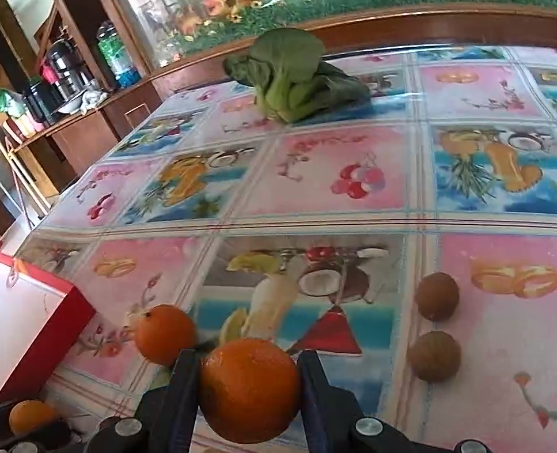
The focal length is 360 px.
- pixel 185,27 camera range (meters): 1.198
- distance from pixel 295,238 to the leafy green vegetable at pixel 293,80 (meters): 0.197
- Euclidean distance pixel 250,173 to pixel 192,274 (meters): 0.119
